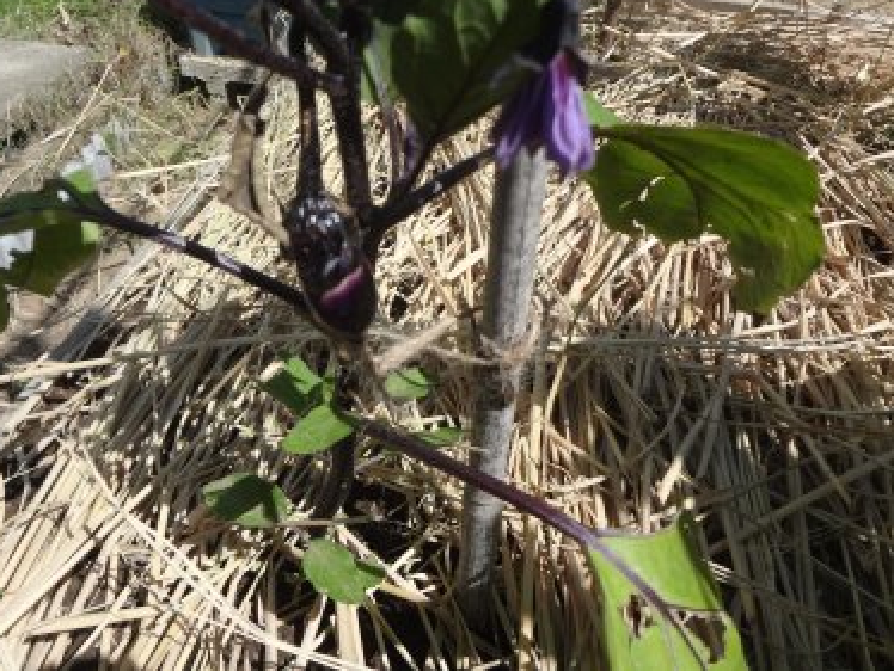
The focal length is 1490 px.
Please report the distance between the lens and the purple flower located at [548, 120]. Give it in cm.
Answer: approx. 56.4 cm
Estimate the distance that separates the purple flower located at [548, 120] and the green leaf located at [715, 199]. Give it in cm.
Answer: approx. 22.6 cm
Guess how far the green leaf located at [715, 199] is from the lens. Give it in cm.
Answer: approx. 76.2 cm
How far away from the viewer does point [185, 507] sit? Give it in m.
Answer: approx. 0.931 m
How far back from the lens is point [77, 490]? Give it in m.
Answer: approx. 0.959 m
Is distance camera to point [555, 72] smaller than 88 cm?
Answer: yes
